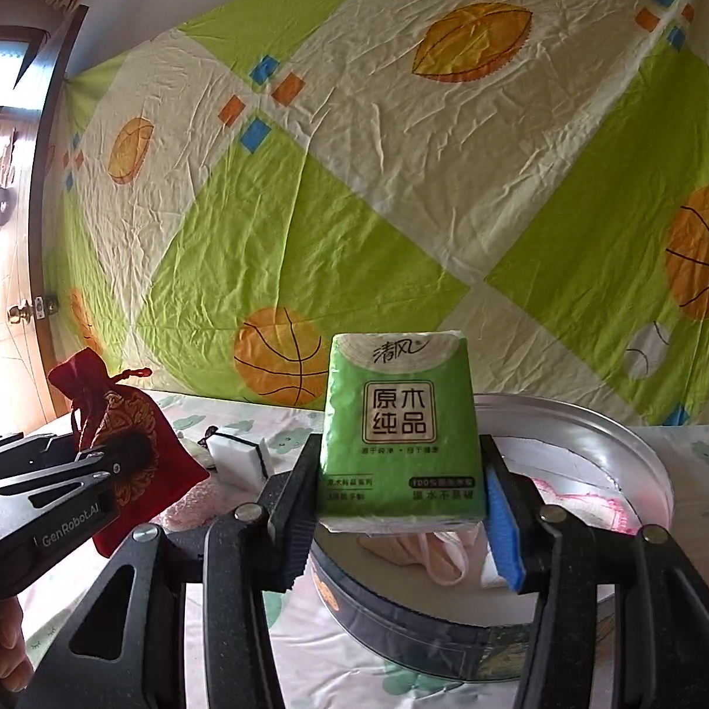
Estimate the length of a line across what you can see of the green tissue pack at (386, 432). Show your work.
True span ≈ 4.7 cm
Opposite edges: (323, 434), (477, 431)
Apparent span = sqrt((477 - 323)^2 + (434 - 431)^2) = 154 px
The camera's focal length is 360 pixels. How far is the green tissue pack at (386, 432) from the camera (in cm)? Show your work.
Depth = focal length * true span / apparent span = 360 * 4.7 / 154 = 11.0 cm
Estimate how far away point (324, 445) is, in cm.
10.5
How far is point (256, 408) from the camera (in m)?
0.505
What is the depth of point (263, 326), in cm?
44.6
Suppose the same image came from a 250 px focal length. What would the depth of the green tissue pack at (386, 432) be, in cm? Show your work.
Depth = focal length * true span / apparent span = 250 * 4.7 / 154 = 7.6 cm
